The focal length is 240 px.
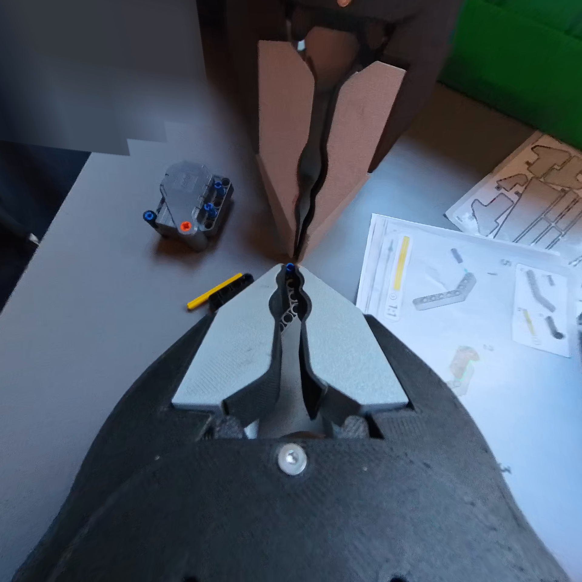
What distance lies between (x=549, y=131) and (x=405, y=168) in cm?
11.3

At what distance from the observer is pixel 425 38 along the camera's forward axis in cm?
9.6

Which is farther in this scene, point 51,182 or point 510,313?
point 51,182

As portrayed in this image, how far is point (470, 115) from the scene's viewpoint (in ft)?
0.630

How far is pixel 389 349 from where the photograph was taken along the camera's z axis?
0.080 m

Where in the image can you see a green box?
(519, 47)

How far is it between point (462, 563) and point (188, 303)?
152 mm

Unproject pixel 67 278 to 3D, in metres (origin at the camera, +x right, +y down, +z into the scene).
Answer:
(-0.149, -0.009, 0.162)

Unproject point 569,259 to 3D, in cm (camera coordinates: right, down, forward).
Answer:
(18.5, -2.1, 16.2)

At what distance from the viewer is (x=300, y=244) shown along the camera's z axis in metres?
0.152

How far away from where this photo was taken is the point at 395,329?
0.149 m

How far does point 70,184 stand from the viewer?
0.225 m

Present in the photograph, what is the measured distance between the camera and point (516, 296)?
155 mm

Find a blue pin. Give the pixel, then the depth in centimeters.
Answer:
(290,267), 13.8 centimeters

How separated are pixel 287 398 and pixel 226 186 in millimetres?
139

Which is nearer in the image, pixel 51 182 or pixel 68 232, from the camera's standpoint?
pixel 68 232

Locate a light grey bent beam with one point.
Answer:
(291, 310)

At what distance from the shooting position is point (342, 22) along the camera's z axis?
9.8 cm

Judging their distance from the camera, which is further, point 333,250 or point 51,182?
point 51,182

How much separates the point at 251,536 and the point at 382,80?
15.1 cm
